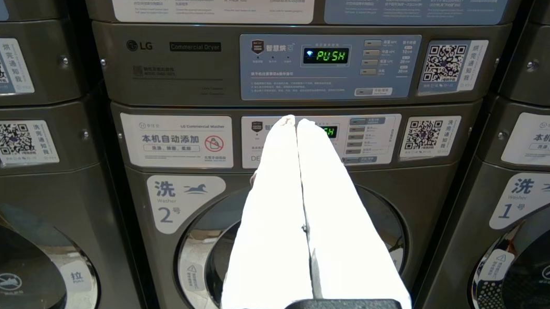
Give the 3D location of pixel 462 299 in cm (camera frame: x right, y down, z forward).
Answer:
(48.0, 37.2, 88.8)

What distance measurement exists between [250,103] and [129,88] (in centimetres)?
19.4

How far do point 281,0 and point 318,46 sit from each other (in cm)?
8.7

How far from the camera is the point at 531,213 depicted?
28.80 inches

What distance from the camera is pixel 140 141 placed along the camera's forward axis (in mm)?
592

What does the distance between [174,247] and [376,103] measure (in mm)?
506

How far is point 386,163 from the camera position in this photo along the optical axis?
0.656 metres

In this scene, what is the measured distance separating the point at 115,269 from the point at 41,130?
1.220ft

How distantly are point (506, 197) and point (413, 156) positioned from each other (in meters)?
0.231

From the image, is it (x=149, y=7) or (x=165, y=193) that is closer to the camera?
(x=149, y=7)

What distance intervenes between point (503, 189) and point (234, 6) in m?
0.630

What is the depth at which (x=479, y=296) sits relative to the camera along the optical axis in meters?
0.869

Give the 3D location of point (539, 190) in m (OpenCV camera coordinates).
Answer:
(0.532, 0.073, 0.699)

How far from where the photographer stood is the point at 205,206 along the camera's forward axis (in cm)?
67.3

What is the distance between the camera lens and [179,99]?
1.810 ft

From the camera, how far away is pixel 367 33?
1.702 feet

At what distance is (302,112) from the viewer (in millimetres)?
577

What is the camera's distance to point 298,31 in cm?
50.8

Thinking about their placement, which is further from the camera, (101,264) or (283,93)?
(101,264)

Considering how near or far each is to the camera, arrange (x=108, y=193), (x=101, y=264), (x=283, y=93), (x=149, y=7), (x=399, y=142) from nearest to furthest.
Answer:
(x=149, y=7)
(x=283, y=93)
(x=399, y=142)
(x=108, y=193)
(x=101, y=264)

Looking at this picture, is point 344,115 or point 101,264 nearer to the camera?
point 344,115

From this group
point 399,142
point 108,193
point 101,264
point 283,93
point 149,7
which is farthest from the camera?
point 101,264

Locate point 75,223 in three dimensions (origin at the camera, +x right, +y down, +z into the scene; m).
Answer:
(-0.409, 0.141, 0.688)
